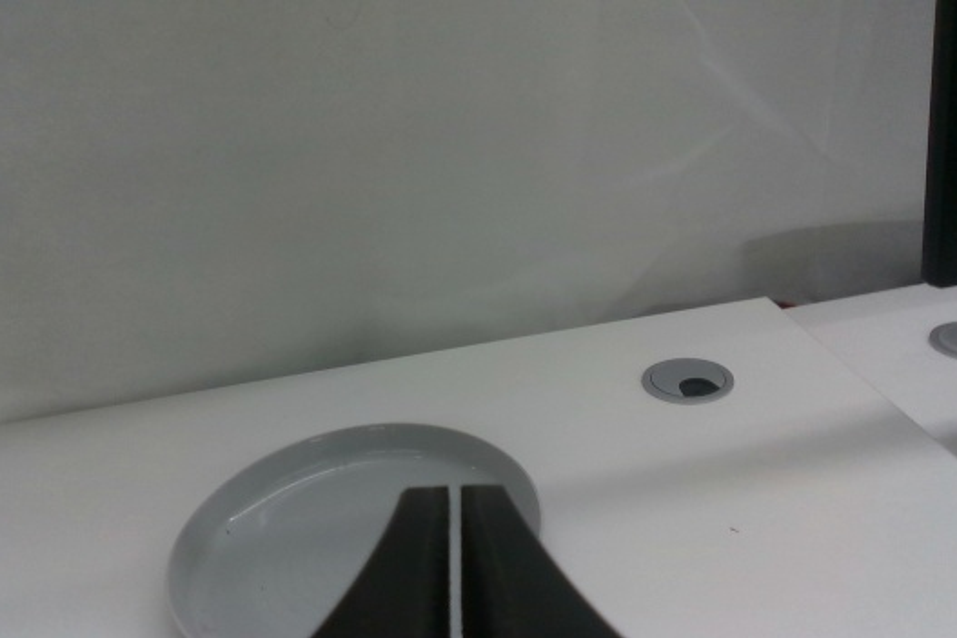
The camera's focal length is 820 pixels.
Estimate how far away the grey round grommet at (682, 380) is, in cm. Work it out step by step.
Real size ≈ 5.5 cm
Edge pixels: (643, 380), (732, 380)
Size in pixels = 732 − 643 = 89 px
Distance = focal length × real size / size in pixels = 820 × 5.5 / 89 = 50.7 cm
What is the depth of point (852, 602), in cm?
35.4
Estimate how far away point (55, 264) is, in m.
0.565
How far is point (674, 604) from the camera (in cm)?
36.5
